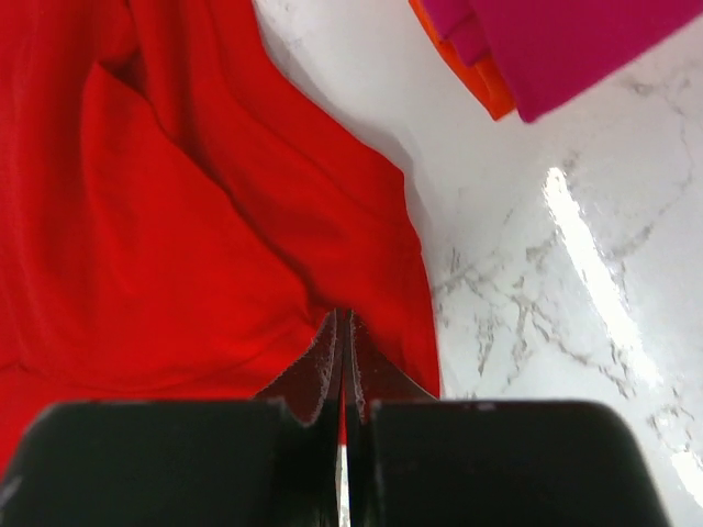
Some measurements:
The range from the camera to the red cloth @ (198, 220) is 185 millimeters.
The distance from the camera to pixel (506, 98) is 115 millimeters.
Relative to the camera, pixel (196, 26) sits at a depth of 169 millimeters.
Relative to the camera, pixel (180, 141) sits at a depth of 180 millimeters.
From where the picture was taken, pixel (107, 217) is about 193 millimeters away.
